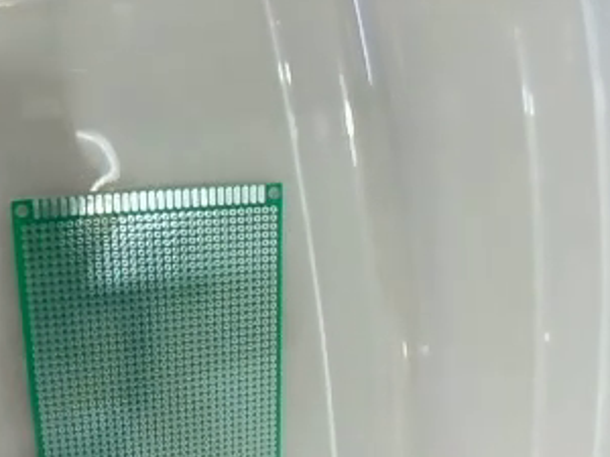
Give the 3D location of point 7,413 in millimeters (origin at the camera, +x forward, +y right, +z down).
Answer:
(209, -91, 57)

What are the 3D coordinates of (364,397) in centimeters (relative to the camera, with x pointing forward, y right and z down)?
(25.5, 2.2, 5.9)

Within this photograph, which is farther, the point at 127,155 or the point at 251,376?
the point at 251,376

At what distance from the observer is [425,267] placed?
254 mm

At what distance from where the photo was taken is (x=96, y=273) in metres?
0.212

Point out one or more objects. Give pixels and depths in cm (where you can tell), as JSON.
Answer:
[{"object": "box", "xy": [608, 202], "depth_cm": 16.6}, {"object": "clear tub", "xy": [566, 202]}, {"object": "PCB", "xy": [147, 366], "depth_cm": 22.3}]

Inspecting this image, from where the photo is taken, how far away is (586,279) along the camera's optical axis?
0.586 ft

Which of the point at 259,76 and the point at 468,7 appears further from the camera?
the point at 259,76

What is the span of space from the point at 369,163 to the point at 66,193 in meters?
0.096

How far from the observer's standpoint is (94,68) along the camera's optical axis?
0.202 m

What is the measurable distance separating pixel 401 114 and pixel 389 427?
11.1 centimetres

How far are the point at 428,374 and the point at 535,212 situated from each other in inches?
3.60

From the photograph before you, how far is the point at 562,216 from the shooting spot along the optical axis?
0.183 meters

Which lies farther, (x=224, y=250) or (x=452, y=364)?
(x=452, y=364)

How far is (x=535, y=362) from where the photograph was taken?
0.206m

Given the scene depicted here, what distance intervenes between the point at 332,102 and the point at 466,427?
12.1 centimetres

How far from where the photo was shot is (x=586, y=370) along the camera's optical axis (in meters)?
0.186

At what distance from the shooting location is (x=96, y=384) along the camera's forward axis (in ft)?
0.714
